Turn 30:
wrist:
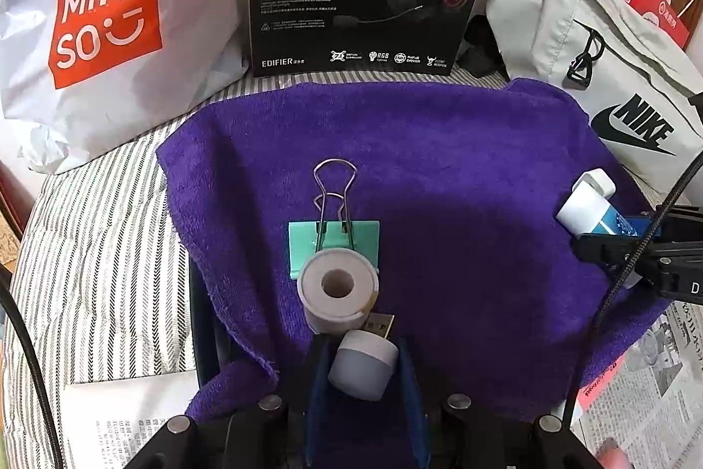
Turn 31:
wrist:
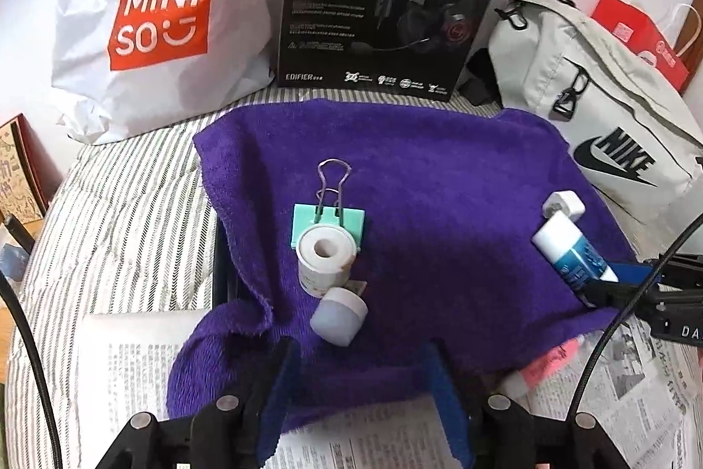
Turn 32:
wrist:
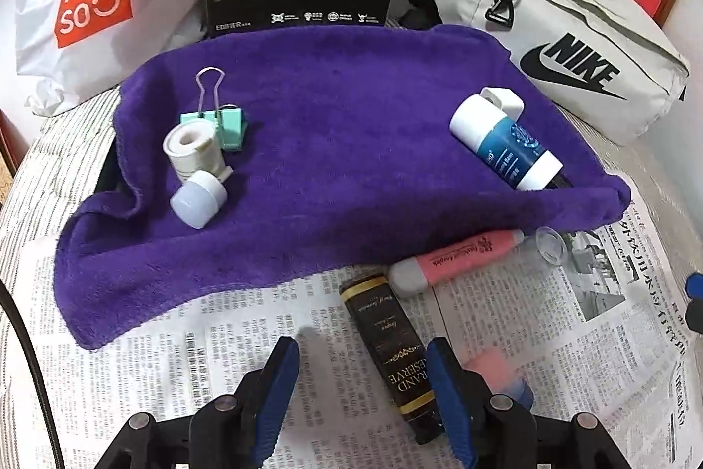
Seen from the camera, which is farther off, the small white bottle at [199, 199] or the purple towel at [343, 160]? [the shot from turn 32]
the purple towel
